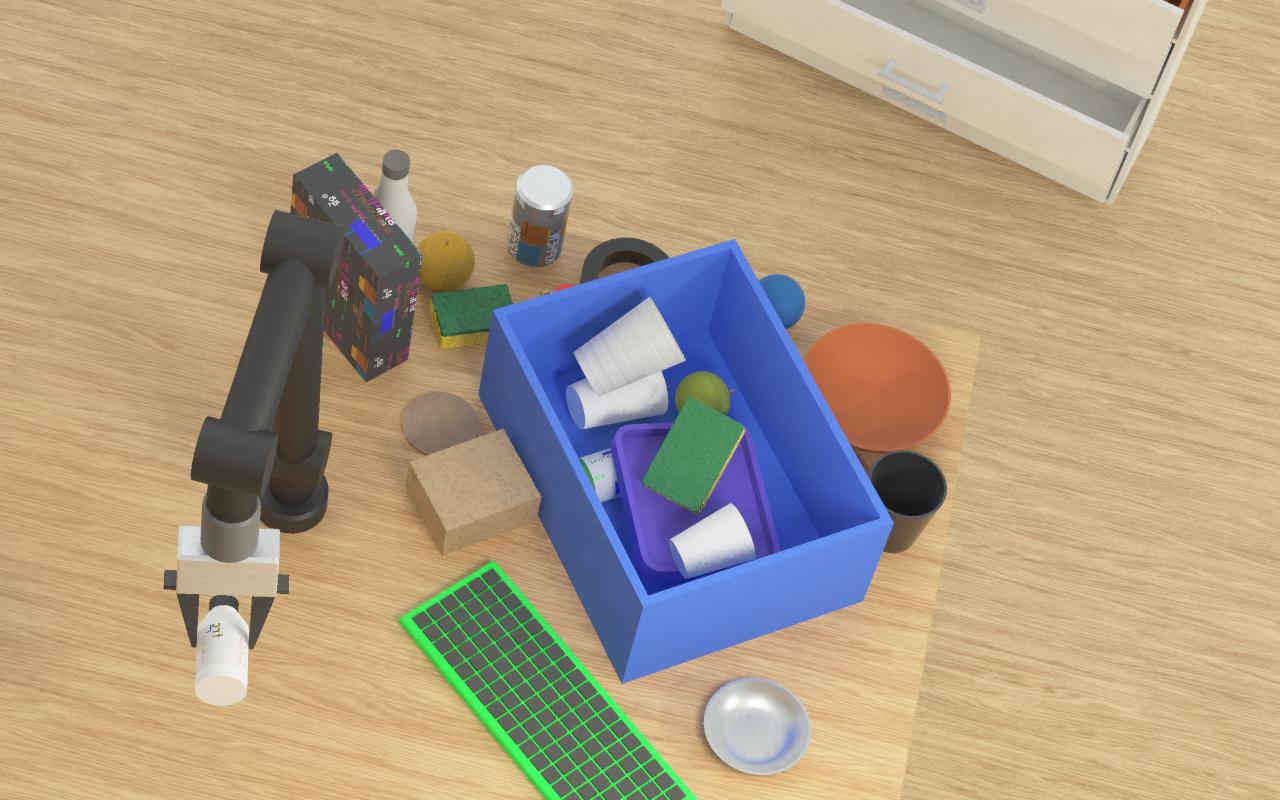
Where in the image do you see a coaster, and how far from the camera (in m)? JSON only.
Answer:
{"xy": [439, 422], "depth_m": 3.600}

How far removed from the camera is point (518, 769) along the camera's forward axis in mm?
3377

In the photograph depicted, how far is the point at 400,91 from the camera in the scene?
4.708 m

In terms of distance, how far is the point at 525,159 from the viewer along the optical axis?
15.321ft

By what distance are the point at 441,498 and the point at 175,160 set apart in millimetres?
582

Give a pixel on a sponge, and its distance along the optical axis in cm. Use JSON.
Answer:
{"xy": [693, 455], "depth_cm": 349.1}

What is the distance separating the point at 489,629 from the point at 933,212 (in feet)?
4.939

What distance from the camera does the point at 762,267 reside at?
4.621 metres

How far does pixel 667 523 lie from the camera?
3502mm

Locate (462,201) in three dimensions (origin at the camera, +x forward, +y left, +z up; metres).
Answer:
(4.611, 0.258, 0.289)

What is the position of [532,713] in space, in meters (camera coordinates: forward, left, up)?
(3.400, 0.115, -0.336)

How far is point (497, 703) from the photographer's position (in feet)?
11.147

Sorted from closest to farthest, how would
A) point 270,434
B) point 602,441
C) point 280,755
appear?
point 270,434 < point 280,755 < point 602,441

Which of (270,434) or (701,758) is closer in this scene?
(270,434)

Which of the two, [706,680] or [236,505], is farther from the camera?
[706,680]

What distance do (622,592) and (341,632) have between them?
319 mm

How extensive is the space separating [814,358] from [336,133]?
1215 millimetres

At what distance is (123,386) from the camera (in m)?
3.573

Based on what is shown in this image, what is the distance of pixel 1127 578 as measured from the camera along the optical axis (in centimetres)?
441.1
